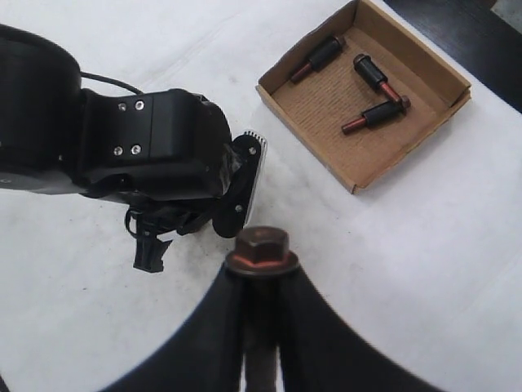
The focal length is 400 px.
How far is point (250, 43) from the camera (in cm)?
48.3
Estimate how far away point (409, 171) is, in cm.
42.2
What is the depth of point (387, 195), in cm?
41.9
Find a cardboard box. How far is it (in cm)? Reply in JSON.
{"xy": [314, 106], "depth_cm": 45.2}
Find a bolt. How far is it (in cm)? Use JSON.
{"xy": [136, 149], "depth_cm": 21.9}
